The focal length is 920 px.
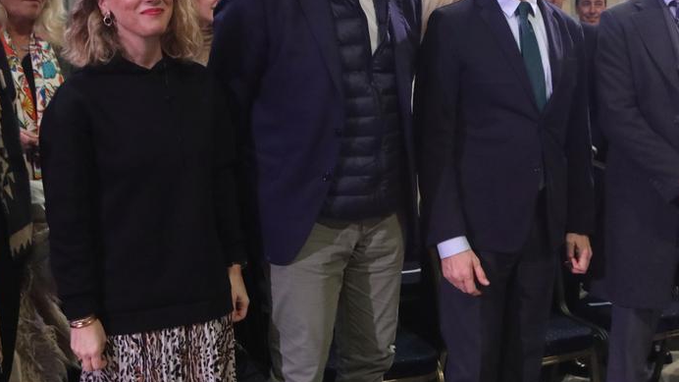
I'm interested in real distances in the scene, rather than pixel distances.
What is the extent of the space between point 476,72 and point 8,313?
4.03 feet

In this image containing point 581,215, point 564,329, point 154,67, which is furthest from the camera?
point 564,329

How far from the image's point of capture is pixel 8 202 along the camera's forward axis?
7.03 feet

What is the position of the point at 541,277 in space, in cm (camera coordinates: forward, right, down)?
(239, 53, 23)

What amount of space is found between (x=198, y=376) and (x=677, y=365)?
2.26m

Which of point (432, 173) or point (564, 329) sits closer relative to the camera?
point (432, 173)

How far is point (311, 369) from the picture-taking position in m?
2.31

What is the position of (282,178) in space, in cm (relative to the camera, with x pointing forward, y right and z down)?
(224, -14, -3)

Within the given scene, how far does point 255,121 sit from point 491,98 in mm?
588

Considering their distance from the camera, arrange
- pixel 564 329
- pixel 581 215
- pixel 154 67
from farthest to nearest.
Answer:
pixel 564 329
pixel 581 215
pixel 154 67

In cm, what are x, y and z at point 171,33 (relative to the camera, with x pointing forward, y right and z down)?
(209, -37, -35)

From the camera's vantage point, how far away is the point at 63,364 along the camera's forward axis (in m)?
2.39

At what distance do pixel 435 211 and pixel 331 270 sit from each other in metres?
0.30

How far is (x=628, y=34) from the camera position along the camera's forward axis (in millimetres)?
2447

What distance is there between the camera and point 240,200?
2.35 metres

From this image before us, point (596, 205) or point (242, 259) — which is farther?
point (596, 205)

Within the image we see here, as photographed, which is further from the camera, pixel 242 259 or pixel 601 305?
pixel 601 305

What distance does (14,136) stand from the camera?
2.18 meters

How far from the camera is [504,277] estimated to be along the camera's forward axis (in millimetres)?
2363

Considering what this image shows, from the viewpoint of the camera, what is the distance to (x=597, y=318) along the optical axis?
308cm

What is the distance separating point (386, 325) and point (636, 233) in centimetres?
73

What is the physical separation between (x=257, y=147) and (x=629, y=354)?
1186 mm

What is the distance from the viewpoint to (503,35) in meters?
2.29
